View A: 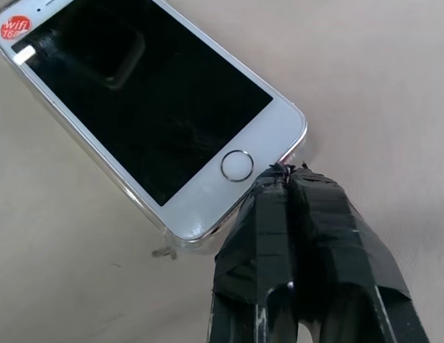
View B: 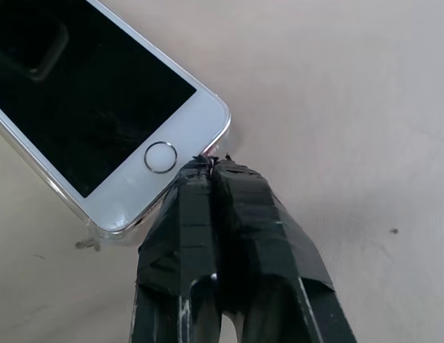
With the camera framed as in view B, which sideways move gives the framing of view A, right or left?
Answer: left
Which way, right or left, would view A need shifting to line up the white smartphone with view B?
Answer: left
